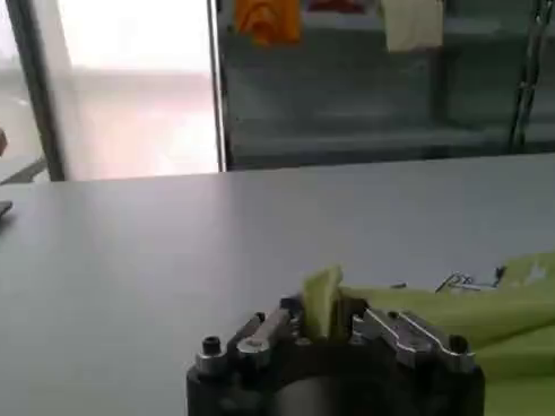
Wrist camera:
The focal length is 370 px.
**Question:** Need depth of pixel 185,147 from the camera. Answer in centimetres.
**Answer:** 166.3 centimetres

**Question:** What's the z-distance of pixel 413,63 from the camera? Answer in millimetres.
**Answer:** 1512 millimetres

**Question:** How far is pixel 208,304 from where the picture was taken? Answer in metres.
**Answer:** 0.276 metres

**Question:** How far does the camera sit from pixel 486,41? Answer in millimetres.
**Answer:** 1464 millimetres

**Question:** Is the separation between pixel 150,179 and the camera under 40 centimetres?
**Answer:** Nope

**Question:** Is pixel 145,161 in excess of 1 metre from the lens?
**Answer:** Yep

